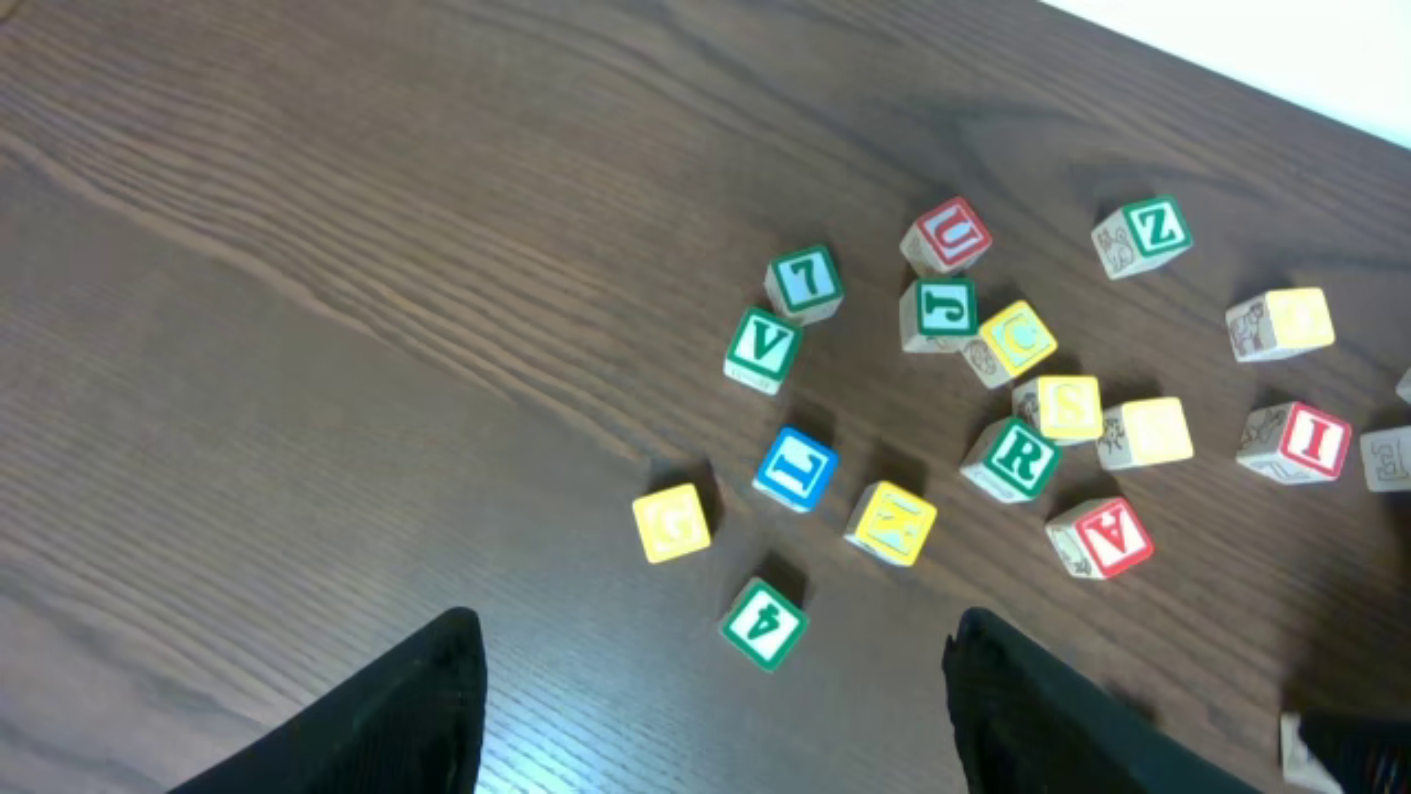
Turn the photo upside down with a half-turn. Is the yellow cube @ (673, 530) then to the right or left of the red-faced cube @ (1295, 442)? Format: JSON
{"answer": "right"}
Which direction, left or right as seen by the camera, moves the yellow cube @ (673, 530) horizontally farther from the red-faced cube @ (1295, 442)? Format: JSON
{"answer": "left"}
